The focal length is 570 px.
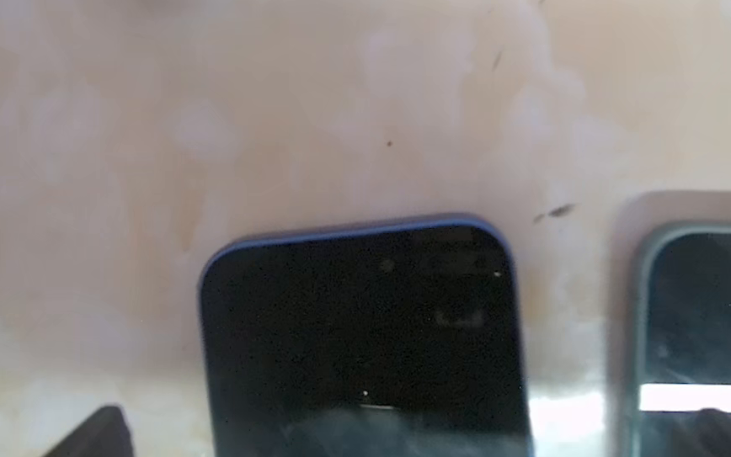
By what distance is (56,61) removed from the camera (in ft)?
0.445

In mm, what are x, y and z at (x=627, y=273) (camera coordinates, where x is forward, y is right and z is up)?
(135, 63, -9)

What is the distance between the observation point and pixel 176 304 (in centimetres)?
14.5

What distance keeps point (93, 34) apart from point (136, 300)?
0.061 metres

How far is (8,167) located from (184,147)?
4.3 cm

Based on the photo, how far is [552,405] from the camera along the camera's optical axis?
0.143 m

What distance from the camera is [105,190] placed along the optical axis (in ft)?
0.462

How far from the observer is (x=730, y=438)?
0.088m

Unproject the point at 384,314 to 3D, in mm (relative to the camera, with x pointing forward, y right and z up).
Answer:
(133, 5, -17)

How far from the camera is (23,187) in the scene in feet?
0.467

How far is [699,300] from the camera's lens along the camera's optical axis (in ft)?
0.412

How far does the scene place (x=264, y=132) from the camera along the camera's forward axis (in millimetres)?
135

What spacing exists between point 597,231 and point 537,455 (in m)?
0.053

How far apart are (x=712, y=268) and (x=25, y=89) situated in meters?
0.163

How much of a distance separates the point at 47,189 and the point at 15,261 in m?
0.018

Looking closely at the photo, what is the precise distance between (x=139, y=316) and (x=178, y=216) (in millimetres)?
25

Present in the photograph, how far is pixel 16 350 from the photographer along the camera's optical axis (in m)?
0.150

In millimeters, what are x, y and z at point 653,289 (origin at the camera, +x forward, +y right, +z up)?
(126, 64, -12)
